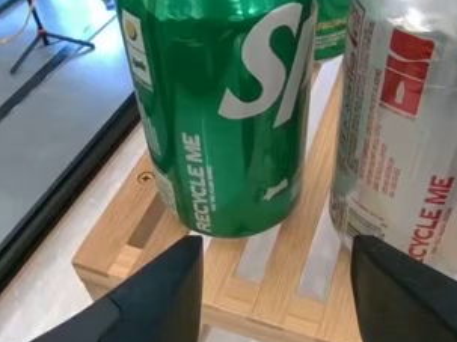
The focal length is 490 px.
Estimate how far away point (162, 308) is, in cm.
7.2
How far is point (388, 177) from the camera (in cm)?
15.4
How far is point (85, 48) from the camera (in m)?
2.336
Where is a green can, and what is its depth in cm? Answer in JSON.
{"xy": [216, 61], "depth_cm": 14.2}
